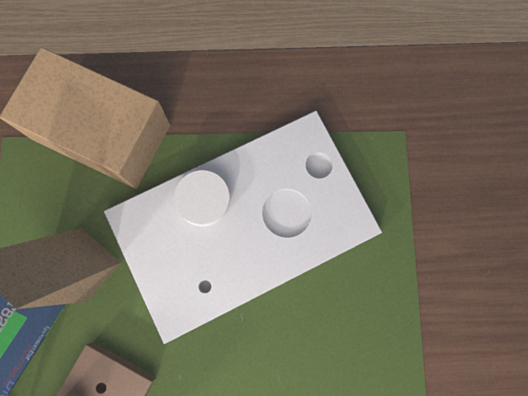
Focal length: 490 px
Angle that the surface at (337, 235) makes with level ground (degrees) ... 0 deg
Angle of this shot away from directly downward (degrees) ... 10 deg
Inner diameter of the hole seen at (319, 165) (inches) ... 1 inch
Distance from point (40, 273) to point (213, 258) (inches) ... 5 inches
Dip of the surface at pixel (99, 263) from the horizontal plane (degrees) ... 72 deg
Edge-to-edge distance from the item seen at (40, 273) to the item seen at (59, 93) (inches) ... 2 inches
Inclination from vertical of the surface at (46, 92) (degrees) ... 90 deg
